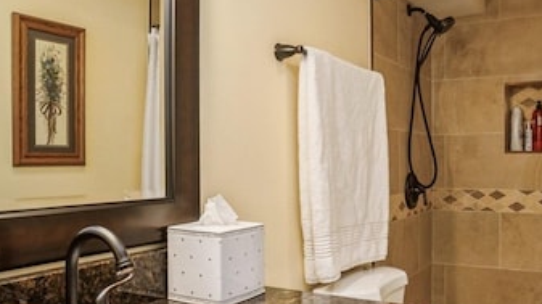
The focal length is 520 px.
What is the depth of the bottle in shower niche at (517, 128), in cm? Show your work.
Endpoints: (517, 105), (516, 152)
Physical span ≈ 26.3 cm
Apparent span = sqrt((517 - 516)^2 + (152 - 105)^2) = 47 px
Depth = focal length * physical span / apparent span = 520 * 26.3 / 47 = 291.0 cm
